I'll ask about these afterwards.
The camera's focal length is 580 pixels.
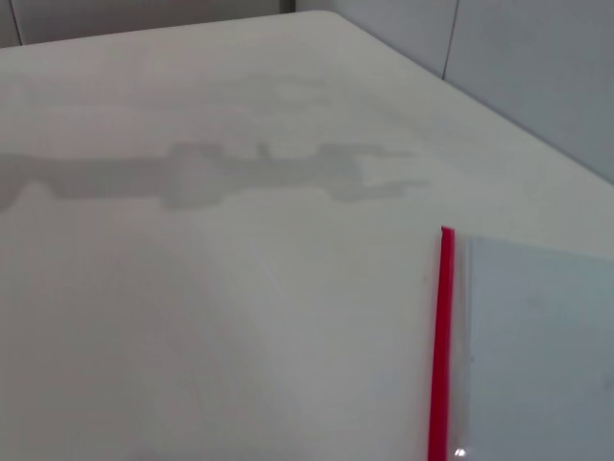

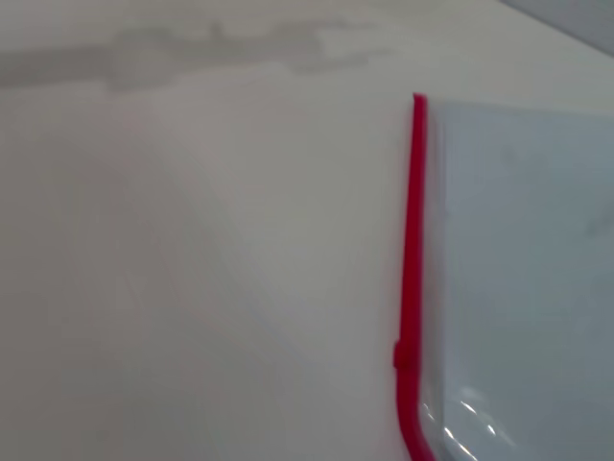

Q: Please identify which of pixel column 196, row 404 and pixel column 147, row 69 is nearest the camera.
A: Pixel column 196, row 404.
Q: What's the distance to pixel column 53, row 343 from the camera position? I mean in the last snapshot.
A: 24.8 cm.
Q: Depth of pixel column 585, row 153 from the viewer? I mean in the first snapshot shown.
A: 50.3 cm.
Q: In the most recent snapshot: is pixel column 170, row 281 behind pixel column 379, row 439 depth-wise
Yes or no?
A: Yes.
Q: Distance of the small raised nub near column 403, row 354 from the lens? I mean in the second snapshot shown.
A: 24.7 cm.
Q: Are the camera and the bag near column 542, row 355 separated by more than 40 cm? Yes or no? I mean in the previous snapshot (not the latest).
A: No.
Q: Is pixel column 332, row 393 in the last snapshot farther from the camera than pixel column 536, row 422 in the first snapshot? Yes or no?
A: No.
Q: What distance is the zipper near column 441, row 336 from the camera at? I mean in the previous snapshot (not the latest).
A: 34.6 cm.
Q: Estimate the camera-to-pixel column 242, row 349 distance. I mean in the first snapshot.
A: 33.3 cm.
